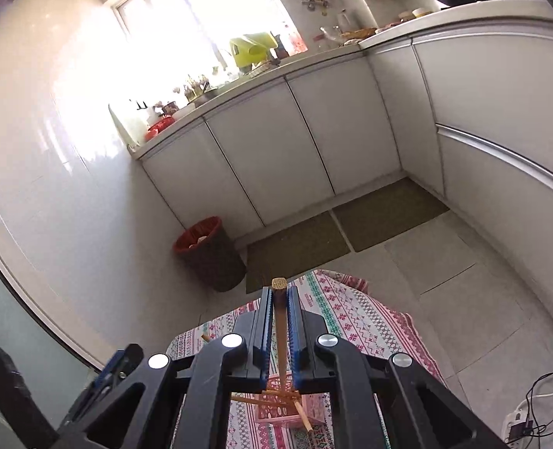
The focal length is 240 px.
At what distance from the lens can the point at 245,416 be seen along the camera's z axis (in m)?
0.340

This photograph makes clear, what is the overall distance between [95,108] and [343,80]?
116.3 centimetres

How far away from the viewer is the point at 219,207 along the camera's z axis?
1.205m

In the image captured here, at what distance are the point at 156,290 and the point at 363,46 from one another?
1362mm

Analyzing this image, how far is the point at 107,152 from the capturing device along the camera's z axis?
81.9 cm

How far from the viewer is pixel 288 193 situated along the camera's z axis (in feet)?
3.920

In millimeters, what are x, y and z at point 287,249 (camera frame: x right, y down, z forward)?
(56, 124, 1185)

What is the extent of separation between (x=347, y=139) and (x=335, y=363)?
114.2 centimetres

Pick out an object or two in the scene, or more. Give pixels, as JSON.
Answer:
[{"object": "wooden chopstick", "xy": [279, 328]}, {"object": "basket", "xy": [281, 409]}]

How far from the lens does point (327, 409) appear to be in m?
0.300

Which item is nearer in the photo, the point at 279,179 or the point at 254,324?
the point at 254,324

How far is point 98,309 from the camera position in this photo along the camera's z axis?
1.762 feet

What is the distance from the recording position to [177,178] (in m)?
1.104

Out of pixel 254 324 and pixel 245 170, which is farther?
pixel 245 170

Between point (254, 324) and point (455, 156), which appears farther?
point (455, 156)

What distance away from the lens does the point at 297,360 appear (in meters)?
0.071

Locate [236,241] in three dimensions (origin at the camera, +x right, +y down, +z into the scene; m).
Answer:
(-0.223, 0.096, 1.323)

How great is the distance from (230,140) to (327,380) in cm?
109.3
